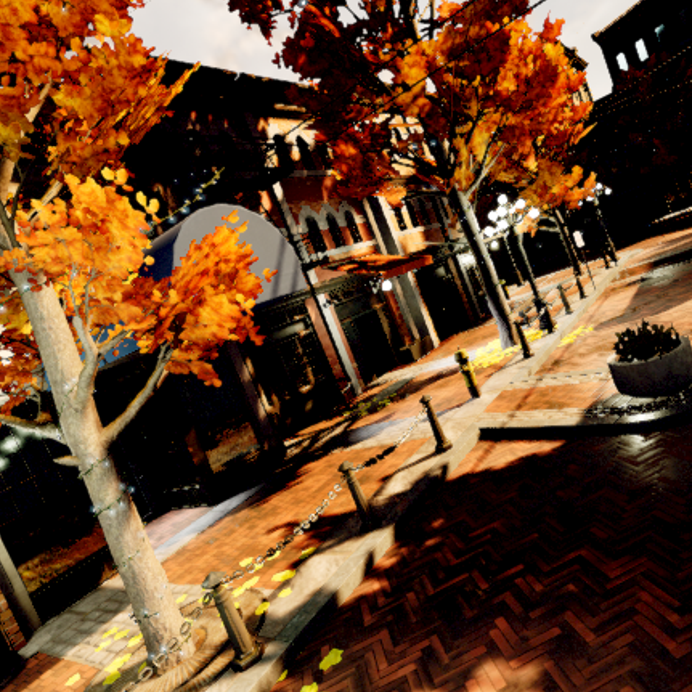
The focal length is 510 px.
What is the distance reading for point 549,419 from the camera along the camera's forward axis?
276 inches

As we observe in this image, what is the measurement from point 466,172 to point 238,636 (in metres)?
10.6

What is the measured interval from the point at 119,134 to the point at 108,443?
112 inches

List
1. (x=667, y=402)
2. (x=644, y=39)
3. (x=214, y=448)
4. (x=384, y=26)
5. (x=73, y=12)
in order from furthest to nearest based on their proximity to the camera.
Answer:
(x=644, y=39), (x=384, y=26), (x=214, y=448), (x=667, y=402), (x=73, y=12)

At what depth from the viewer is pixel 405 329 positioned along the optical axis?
17765 millimetres

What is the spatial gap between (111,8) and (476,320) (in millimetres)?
17883

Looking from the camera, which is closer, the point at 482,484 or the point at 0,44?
the point at 0,44

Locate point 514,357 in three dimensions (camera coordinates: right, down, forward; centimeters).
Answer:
(394, 25, 1160)

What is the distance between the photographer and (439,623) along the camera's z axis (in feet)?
13.8

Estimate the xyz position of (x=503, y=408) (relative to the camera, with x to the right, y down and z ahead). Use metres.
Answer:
(2.67, 1.04, 8.42)

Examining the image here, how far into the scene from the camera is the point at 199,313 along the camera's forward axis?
4080mm

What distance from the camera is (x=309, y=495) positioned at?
820 centimetres

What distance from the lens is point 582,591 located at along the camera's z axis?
151 inches

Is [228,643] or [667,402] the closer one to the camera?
[228,643]

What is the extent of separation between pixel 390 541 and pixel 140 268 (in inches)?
168

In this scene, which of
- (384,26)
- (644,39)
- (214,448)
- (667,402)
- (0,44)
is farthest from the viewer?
(644,39)

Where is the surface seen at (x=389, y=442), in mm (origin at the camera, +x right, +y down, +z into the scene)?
(812, 1705, 9115)

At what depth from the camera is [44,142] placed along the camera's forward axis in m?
5.64

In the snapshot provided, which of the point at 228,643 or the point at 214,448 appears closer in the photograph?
the point at 228,643

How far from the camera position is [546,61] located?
10198 mm

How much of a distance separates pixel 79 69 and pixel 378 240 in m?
13.3

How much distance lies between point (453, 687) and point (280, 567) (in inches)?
120

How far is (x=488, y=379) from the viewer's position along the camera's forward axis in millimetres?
10552
